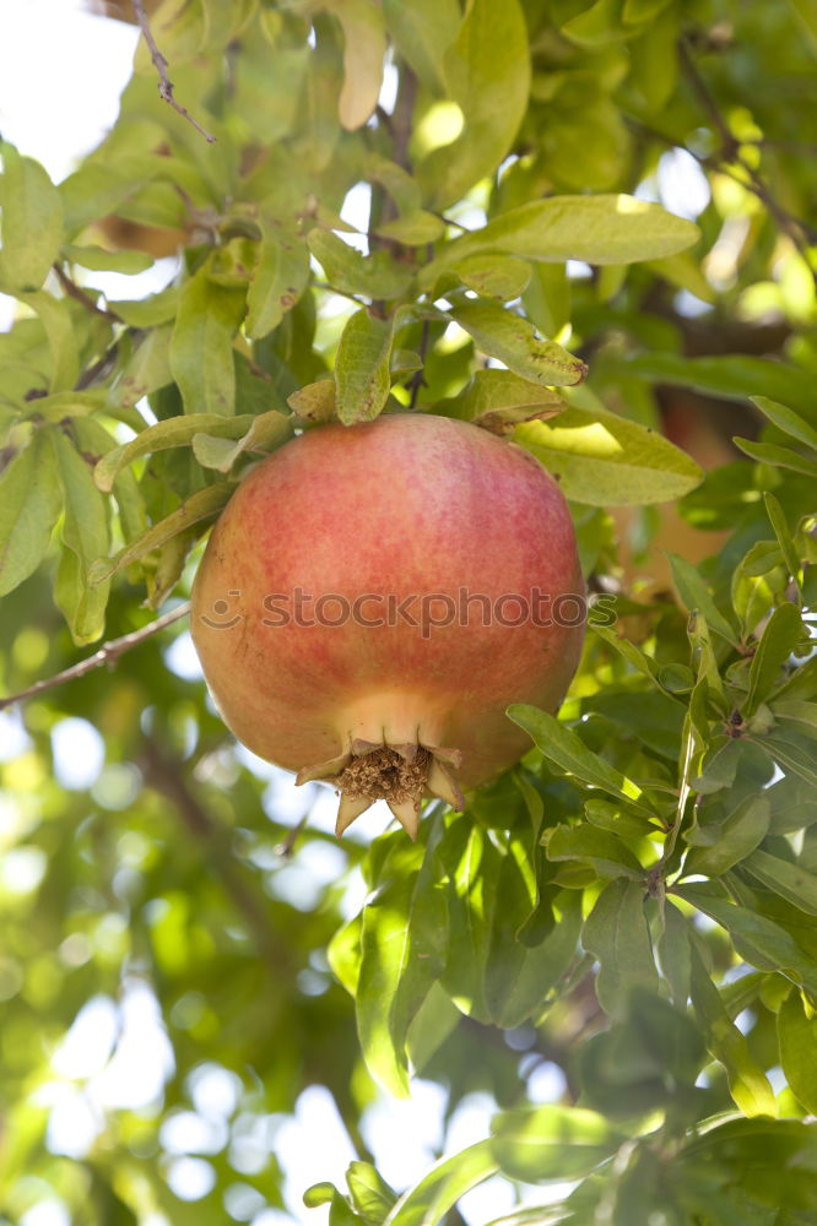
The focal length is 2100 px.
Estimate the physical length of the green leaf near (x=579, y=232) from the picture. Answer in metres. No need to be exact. 0.06 m
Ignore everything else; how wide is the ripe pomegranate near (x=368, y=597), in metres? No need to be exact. 0.08 m
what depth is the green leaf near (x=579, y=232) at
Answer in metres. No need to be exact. 0.50 m
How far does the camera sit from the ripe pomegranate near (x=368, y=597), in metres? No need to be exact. 0.44 m
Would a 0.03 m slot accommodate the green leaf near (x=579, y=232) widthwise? yes
